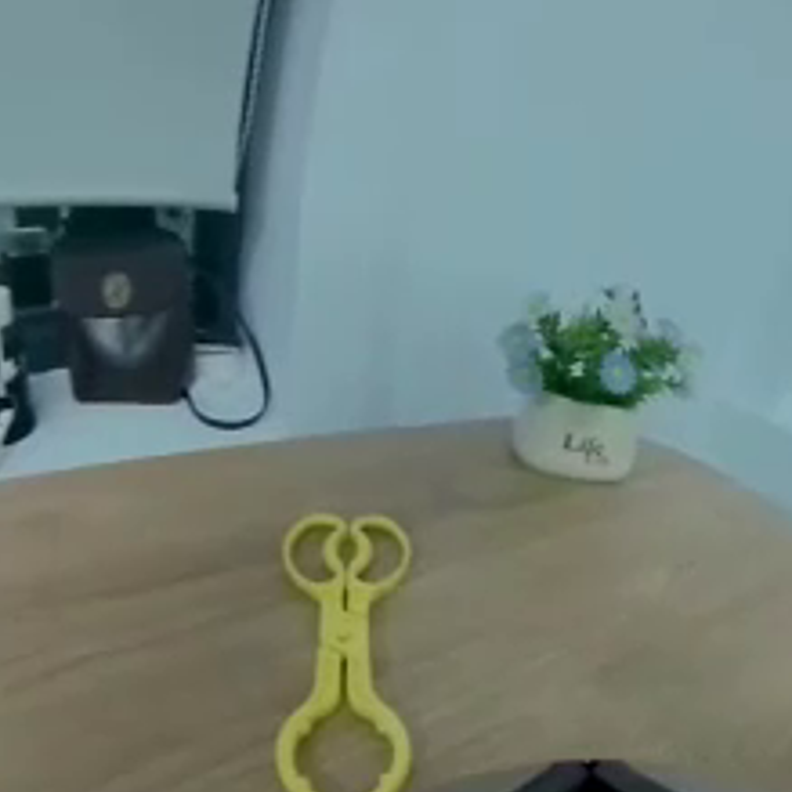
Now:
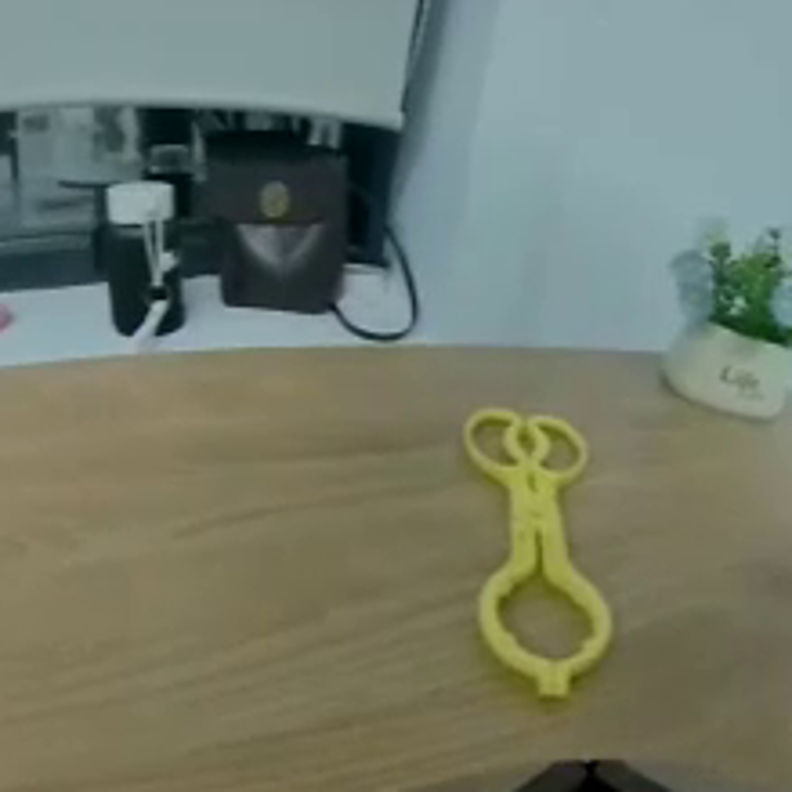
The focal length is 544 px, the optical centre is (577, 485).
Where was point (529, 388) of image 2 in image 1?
[368, 479]
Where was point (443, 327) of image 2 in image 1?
[292, 411]
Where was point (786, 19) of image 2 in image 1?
[626, 67]
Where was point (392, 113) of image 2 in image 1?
[226, 195]
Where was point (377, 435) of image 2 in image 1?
[205, 557]
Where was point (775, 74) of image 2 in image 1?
[618, 123]
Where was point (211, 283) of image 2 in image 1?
[62, 377]
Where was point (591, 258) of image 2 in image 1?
[441, 325]
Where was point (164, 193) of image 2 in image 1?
[1, 299]
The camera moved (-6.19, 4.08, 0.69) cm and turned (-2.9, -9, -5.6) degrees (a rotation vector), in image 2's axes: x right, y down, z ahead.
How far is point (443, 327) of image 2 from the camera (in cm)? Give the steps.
Same point in image 1: (292, 411)
Lens distortion: too large to triangulate
Estimated depth ≈ 62.0 cm
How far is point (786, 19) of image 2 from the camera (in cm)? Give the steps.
Same point in image 1: (626, 67)
Lens distortion: too large to triangulate
Estimated depth ≈ 57.4 cm
